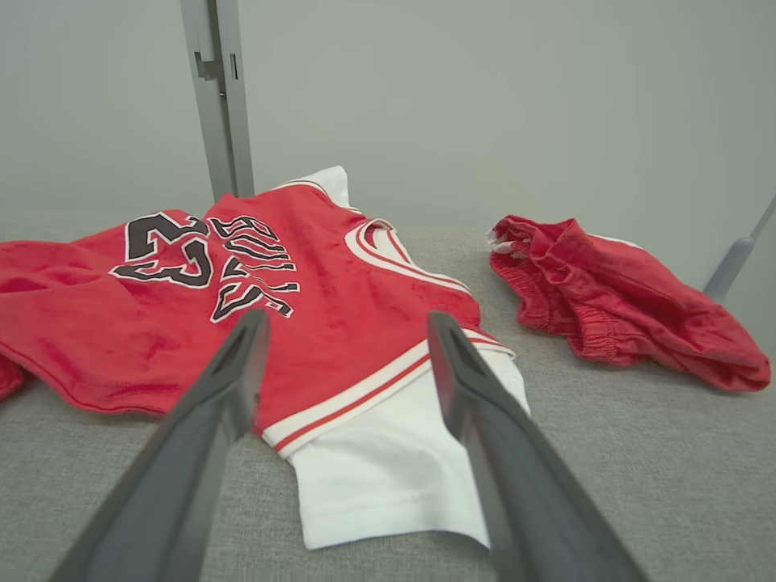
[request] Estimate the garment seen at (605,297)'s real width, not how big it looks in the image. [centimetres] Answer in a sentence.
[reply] From the image, the width of the garment seen at (605,297) is estimated at 7.2 centimetres.
